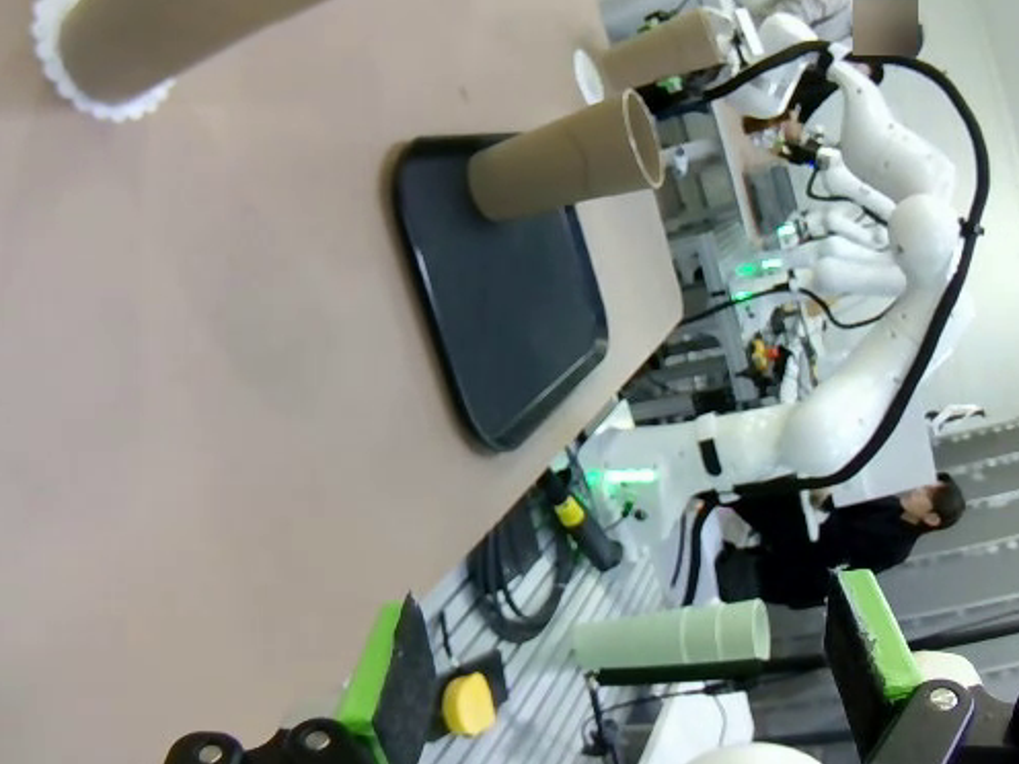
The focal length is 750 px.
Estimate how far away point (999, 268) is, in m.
4.77
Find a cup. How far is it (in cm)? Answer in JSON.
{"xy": [598, 150], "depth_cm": 59.4}
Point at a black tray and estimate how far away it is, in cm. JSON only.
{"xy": [508, 290], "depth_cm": 68.5}
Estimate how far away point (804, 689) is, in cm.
348.0
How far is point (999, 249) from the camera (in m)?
4.74
